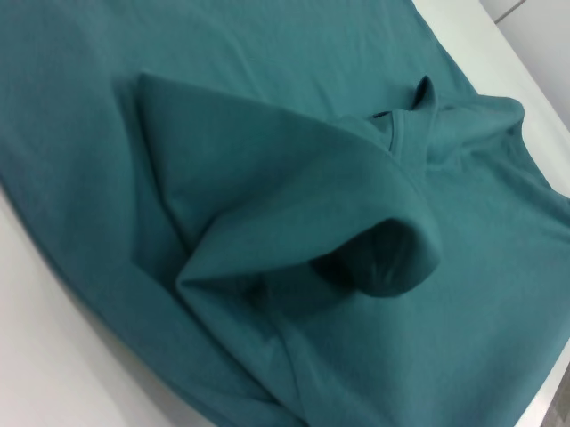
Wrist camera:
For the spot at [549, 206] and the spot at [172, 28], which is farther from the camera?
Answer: The spot at [549, 206].
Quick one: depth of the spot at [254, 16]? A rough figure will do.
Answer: 37 cm.
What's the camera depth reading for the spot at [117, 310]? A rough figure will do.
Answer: 20 cm.
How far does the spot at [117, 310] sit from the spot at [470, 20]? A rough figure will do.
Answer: 71 cm.
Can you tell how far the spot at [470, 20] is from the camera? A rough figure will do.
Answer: 75 cm.
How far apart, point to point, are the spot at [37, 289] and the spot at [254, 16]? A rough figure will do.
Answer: 25 cm.
